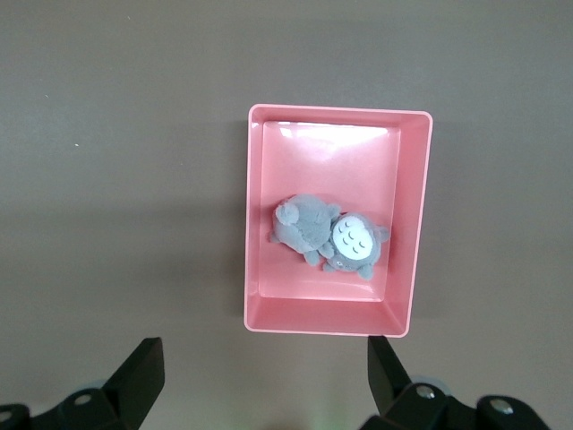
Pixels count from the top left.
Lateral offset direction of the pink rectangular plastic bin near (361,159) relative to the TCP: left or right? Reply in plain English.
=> Pretty sure it's right.
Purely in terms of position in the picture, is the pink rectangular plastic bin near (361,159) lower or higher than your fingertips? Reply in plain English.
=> In the picture, the pink rectangular plastic bin near (361,159) appears higher than the fingertips.
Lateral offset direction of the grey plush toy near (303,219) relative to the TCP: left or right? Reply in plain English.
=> Pretty sure it's right.
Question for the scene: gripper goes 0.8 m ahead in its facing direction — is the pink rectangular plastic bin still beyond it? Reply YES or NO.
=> NO
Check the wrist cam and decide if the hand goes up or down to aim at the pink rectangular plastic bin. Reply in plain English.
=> Up.
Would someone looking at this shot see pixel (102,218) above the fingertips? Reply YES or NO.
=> YES.
